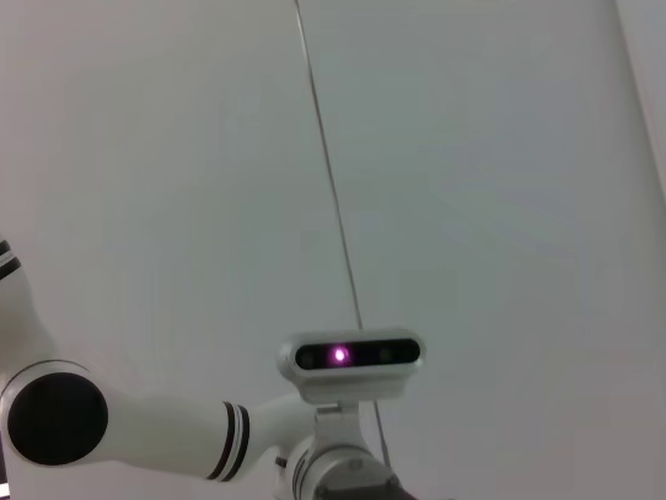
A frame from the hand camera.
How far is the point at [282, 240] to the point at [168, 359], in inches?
I'd say 6.7 inches.
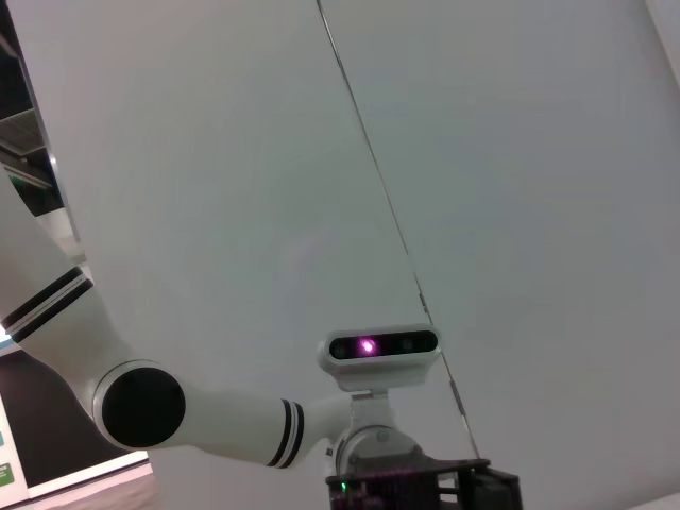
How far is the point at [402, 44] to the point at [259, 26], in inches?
I'd say 6.8 inches.
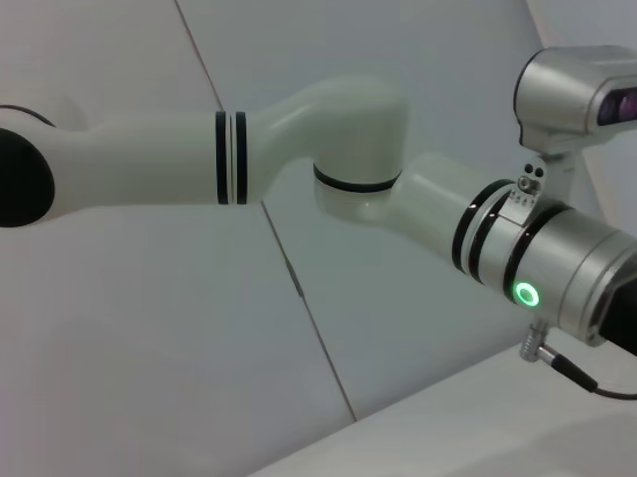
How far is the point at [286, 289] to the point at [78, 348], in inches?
I'd say 9.0 inches.
